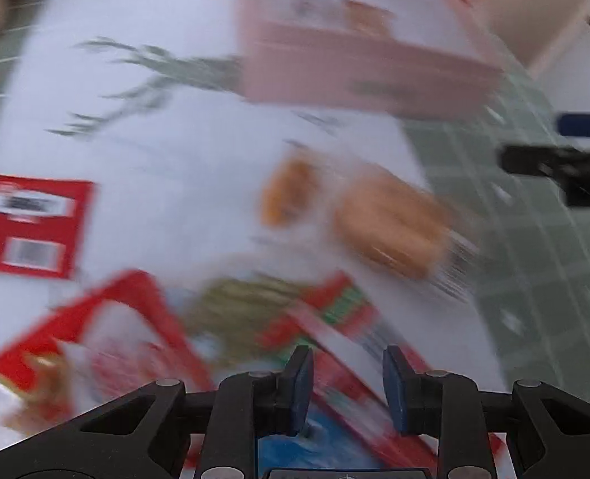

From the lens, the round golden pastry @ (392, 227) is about 0.223 metres away.
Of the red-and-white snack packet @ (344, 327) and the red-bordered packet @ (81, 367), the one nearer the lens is the red-bordered packet.
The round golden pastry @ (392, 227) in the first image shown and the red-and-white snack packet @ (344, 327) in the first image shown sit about 0.062 metres from each other.
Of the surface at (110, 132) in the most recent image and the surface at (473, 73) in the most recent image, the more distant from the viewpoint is the surface at (473, 73) in the most recent image.
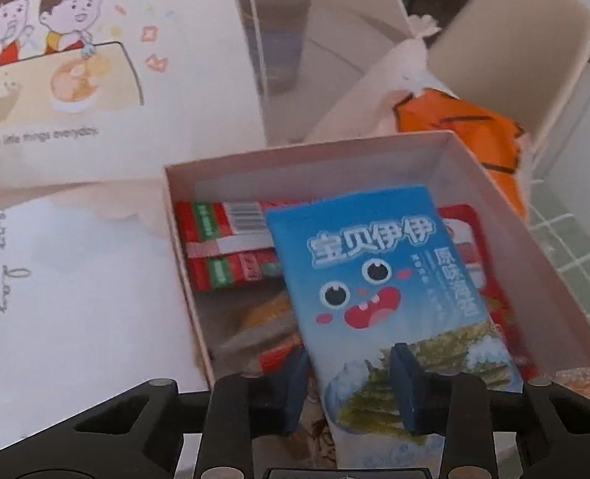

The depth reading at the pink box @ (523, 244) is 0.228 metres.
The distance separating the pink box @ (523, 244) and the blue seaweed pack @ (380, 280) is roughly 0.109 metres.
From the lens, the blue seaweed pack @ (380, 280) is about 0.188 metres away.
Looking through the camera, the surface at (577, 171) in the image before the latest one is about 0.161 metres away.
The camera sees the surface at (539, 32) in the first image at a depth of 0.906 metres.
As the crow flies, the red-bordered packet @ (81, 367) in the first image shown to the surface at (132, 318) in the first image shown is 0.033 metres.
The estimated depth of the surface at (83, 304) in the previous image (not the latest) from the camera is 0.171 metres.
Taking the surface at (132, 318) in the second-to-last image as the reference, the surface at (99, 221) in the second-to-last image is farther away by 0.036 metres.
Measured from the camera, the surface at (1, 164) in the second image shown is 0.250 metres away.
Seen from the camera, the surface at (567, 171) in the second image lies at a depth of 0.941 metres.
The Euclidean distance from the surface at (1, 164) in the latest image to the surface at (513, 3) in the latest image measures 1.124 metres.
